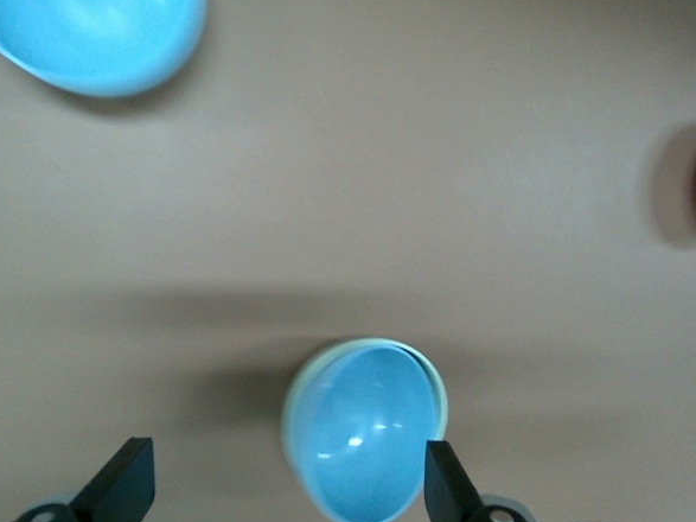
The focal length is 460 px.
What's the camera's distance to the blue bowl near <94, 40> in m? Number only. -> 0.316
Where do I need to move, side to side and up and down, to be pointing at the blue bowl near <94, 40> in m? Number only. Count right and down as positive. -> [-0.147, -0.212]
